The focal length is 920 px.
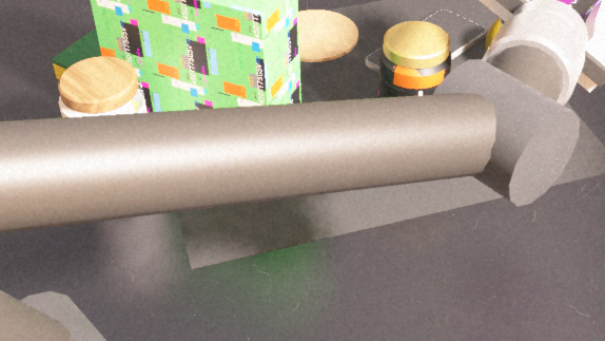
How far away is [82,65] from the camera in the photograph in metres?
0.83

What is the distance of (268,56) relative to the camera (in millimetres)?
784

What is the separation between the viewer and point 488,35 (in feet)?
3.24

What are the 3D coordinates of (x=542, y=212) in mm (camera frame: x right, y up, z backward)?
(222, -39, -849)

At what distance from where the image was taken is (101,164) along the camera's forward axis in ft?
1.41

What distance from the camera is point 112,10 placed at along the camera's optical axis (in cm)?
82.4

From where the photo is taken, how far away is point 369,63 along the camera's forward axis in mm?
1018

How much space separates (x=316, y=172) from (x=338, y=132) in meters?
0.03

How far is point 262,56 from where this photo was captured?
77.7 centimetres

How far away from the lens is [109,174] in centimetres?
43.0

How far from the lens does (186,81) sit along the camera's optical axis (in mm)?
839

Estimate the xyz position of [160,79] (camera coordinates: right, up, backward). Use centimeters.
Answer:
(-13.2, 8.4, -85.3)

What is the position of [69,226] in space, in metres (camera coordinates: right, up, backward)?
(-0.216, -0.052, -0.854)

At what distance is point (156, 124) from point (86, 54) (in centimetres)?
59.2
